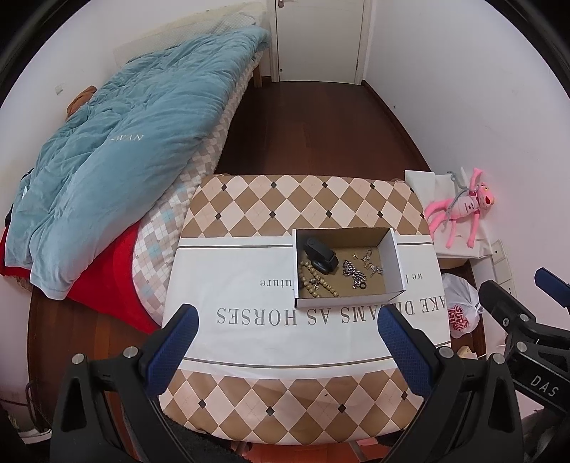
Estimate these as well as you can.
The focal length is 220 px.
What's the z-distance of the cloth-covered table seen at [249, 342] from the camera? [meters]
Approx. 0.345 meters.
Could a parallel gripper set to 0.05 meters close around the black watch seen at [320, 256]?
No.
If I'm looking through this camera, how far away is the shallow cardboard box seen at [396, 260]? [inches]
Approx. 13.5 inches.
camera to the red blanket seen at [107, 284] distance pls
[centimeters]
Approx. 35.8 centimeters.
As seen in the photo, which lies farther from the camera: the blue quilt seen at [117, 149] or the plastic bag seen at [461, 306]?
The plastic bag.
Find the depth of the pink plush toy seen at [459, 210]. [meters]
Approx. 0.703 meters.
